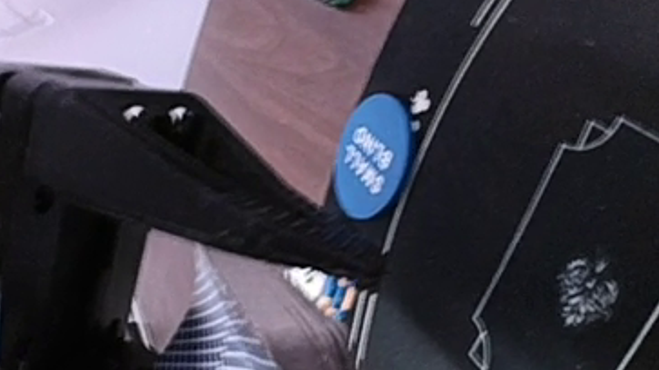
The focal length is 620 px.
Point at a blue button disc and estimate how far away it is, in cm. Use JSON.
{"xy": [373, 162], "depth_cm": 23.4}
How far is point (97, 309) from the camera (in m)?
0.17
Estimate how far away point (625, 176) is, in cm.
14.1
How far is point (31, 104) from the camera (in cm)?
11.6
